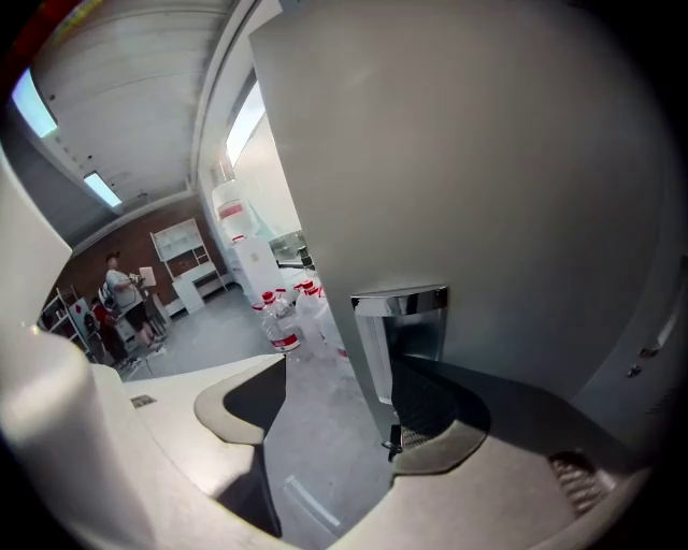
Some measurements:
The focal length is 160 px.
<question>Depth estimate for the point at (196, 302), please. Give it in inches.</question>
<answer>107.8 in</answer>
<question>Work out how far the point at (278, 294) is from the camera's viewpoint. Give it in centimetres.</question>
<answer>97.9 cm</answer>
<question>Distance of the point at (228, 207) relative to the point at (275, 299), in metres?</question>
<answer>0.772 m</answer>
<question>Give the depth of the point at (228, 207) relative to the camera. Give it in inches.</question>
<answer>39.3 in</answer>
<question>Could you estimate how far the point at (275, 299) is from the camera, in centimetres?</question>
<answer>94.5 cm</answer>
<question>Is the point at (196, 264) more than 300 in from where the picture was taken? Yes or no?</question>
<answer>no</answer>
